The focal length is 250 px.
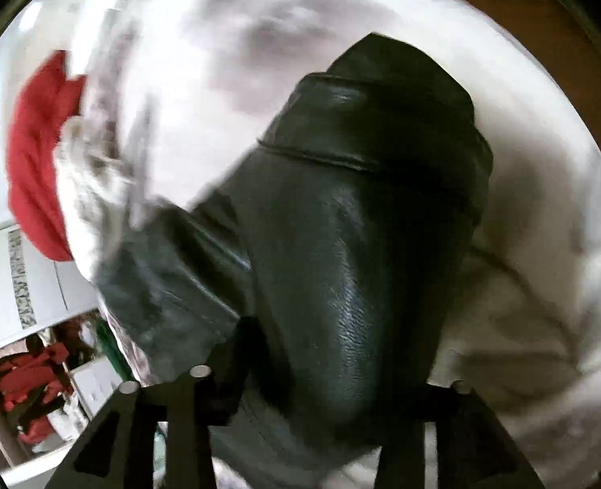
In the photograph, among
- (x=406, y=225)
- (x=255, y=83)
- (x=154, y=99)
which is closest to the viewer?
(x=406, y=225)

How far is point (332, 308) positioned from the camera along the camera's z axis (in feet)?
0.23

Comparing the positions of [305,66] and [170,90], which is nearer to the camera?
[305,66]

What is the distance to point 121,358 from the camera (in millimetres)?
824

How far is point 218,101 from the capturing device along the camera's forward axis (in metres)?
0.23

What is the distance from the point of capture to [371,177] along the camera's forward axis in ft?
0.21

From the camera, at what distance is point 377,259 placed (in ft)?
0.22

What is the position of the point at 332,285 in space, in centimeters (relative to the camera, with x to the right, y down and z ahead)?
(0.9, 1.2, 7.1)

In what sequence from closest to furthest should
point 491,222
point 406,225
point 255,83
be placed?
point 406,225 → point 491,222 → point 255,83

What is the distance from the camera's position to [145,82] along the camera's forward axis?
0.31m

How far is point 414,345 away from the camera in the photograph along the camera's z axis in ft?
0.23

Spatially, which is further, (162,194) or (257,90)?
(162,194)

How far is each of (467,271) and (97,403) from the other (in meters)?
2.25

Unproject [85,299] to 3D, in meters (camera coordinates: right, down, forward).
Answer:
(-1.734, 0.403, 1.439)

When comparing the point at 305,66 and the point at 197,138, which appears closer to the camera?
the point at 305,66

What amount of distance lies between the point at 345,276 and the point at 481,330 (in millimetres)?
143

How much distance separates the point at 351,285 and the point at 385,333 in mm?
18

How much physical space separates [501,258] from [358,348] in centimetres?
12.8

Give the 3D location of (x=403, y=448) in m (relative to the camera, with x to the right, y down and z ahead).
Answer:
(0.031, 0.058, 0.050)

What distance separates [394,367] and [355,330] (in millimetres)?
19

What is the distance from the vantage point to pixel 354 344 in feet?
0.23

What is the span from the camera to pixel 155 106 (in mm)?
295

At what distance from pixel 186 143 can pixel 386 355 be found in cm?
30.6
